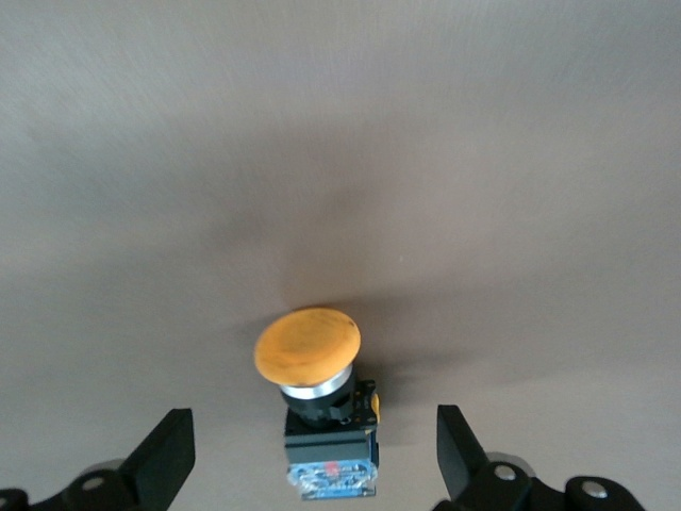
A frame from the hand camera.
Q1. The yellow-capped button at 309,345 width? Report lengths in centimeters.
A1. That'd be about 3.7 cm.

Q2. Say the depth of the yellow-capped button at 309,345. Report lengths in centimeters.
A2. The camera is 14.6 cm from the yellow-capped button at 309,345.

